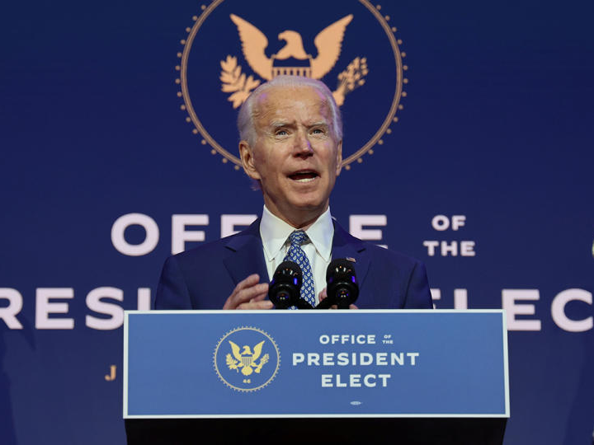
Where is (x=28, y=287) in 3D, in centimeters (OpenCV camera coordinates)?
(-111, 27, 818)

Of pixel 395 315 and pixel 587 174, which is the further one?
pixel 587 174

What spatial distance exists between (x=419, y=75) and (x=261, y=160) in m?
2.48

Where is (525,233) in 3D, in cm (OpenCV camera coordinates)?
(97, 5, 835)

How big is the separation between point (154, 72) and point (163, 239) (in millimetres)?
756

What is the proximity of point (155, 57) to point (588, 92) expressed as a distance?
188 cm

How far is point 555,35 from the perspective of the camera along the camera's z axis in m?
8.64

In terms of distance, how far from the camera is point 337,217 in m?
8.31

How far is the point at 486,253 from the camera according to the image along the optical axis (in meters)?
8.31

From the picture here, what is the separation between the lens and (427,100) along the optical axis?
853 cm

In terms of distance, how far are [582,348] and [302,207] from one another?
8.47 ft

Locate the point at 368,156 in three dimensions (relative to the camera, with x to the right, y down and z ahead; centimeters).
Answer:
(30, -28, 842)

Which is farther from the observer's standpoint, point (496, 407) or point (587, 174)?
point (587, 174)

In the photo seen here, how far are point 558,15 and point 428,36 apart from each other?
59 centimetres

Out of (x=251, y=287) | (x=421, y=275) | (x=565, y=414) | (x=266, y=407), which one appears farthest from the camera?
(x=565, y=414)

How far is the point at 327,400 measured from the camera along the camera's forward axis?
12.9 ft

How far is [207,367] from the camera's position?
396 centimetres

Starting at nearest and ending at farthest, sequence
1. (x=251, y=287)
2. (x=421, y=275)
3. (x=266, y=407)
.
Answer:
(x=266, y=407) → (x=251, y=287) → (x=421, y=275)

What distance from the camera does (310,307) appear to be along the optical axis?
178 inches

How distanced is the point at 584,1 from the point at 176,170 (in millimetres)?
1965

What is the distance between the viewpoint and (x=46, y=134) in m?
8.40

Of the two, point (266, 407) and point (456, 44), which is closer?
point (266, 407)

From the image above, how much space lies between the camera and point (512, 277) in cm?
826
